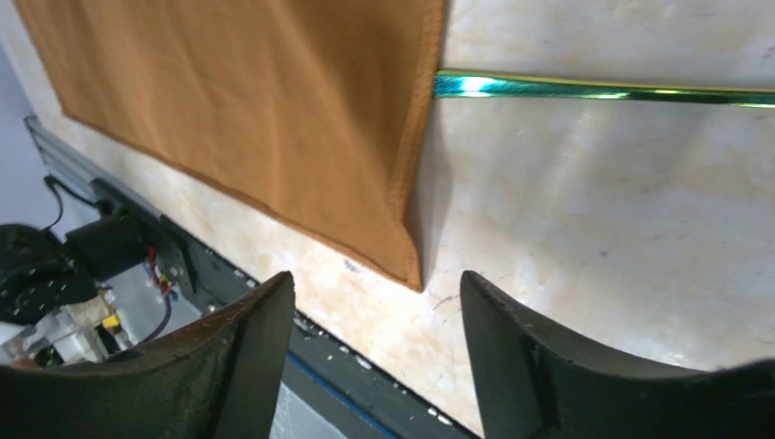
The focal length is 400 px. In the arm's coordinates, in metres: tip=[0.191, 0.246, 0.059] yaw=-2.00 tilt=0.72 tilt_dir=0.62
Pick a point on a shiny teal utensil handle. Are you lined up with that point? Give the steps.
Shiny teal utensil handle: pixel (459, 82)
Where the gripper would land if lowered vertically: (443, 224)
Offset right in the picture ~ 0.004 m
Offset up in the picture ~ 0.064 m
Picture right, in the arm's axes = (cos(yaw), sin(yaw)) = (cos(-2.00), sin(-2.00)) = (-0.416, -0.909)
Picture up, in the arm's axes = (-sin(yaw), cos(yaw)) = (0.909, -0.416)
Move = offset right * picture right + offset up * picture up = 0.004 * (-0.416, -0.909) + 0.064 * (0.909, -0.416) = (0.057, -0.030) m
Target = tip + move = (0.191, 0.246) + (0.057, -0.030) = (0.248, 0.216) m
Distance to move = sqrt(0.057**2 + (-0.030)**2) = 0.064 m
Lined up (within 0.02 m)? 0.064 >= 0.02, so no
